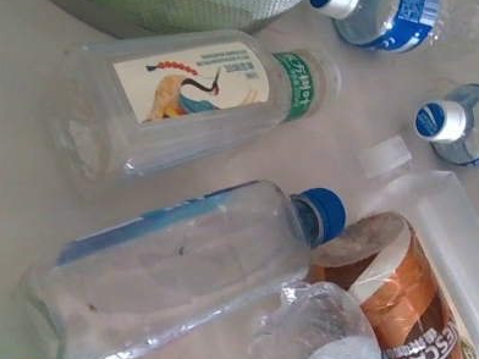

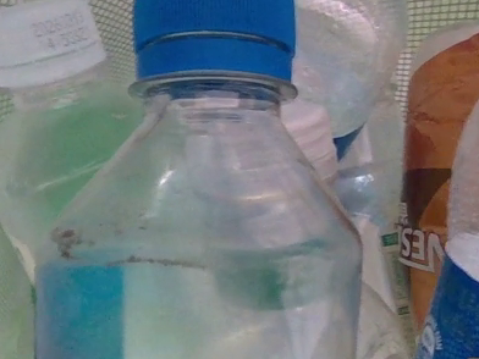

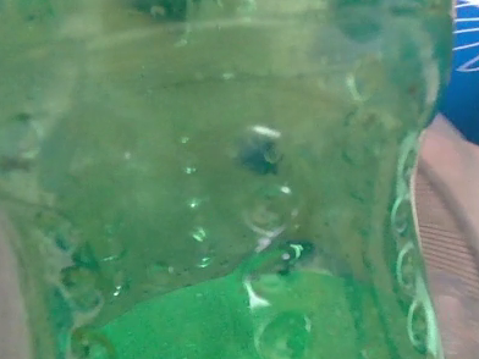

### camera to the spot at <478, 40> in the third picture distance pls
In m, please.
0.432 meters.

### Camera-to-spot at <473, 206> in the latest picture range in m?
0.286 meters.

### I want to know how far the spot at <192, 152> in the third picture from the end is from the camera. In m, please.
0.205 meters.

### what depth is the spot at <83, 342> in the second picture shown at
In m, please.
0.064 meters.

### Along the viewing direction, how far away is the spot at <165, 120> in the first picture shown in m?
0.194 meters.

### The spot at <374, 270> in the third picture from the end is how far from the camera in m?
0.234 meters.

